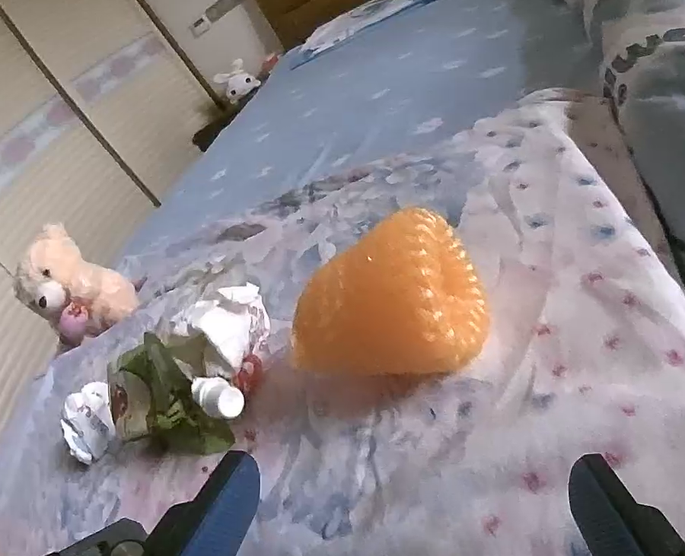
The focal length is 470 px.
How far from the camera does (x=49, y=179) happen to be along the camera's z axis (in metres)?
1.581

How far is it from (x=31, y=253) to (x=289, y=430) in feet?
1.856

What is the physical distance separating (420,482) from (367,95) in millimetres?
850

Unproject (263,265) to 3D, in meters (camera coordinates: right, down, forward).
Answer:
(-0.063, -0.011, 0.372)

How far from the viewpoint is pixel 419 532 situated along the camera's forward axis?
0.464ft

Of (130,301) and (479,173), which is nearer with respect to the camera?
(479,173)

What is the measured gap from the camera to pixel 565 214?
211 millimetres

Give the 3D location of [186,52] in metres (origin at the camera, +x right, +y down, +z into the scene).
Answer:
(-0.903, -1.273, 2.322)

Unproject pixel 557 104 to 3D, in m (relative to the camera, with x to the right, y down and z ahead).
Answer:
(0.156, -0.136, 0.311)

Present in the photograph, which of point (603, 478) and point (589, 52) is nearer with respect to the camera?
point (603, 478)

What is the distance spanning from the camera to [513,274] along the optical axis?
0.666ft

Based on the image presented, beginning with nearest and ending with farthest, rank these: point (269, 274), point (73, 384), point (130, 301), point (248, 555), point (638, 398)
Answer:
point (638, 398)
point (248, 555)
point (269, 274)
point (73, 384)
point (130, 301)

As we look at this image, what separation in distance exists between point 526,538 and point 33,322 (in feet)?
5.606

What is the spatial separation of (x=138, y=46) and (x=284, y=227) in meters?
2.317

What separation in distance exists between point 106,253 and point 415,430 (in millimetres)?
1873

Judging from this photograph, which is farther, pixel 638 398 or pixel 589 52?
pixel 589 52

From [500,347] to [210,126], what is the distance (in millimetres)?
2360

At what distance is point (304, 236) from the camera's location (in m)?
0.362

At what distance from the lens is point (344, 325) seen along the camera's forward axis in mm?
177

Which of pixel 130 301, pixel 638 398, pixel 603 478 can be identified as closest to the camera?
pixel 603 478

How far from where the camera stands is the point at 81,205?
1694 millimetres

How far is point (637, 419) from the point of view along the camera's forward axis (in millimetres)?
122

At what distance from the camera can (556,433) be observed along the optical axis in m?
0.137
